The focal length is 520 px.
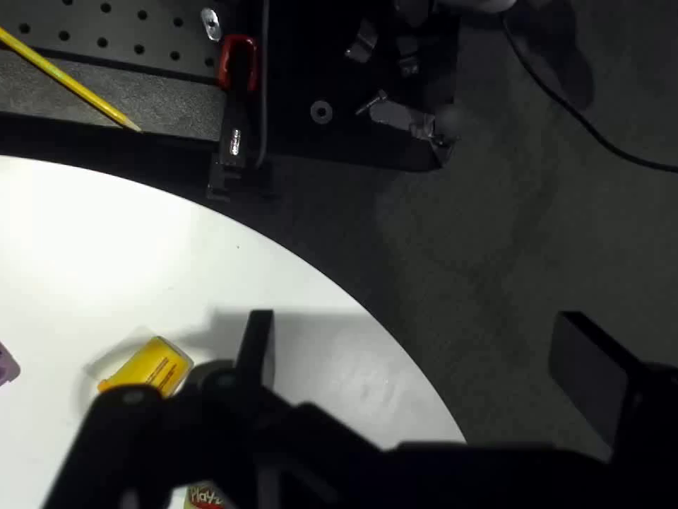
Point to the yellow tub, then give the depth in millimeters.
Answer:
(152, 363), 390 millimeters

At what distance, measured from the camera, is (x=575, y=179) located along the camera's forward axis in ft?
4.785

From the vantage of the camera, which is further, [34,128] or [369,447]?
[34,128]

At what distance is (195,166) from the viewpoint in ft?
1.433

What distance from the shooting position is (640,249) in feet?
5.000

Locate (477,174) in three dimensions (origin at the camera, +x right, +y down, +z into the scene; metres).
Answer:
(0.360, -0.210, 1.376)

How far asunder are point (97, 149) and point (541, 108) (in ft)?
4.252

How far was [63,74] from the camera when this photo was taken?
0.375 m

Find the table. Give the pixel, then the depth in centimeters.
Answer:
(61, 247), 40.2 centimeters

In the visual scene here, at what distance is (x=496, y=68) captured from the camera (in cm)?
139.5

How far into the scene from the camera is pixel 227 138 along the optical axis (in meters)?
0.398

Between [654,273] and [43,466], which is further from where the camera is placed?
[654,273]

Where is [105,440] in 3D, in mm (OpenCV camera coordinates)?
(-43, 34, 93)

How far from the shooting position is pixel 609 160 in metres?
1.488

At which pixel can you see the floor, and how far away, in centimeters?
[491, 255], 138.8 centimeters

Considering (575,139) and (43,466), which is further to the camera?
(575,139)

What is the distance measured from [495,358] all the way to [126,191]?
118.9 centimetres

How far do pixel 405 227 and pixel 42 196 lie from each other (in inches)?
39.66

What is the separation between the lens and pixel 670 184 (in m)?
1.547

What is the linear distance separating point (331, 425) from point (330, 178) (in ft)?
3.929
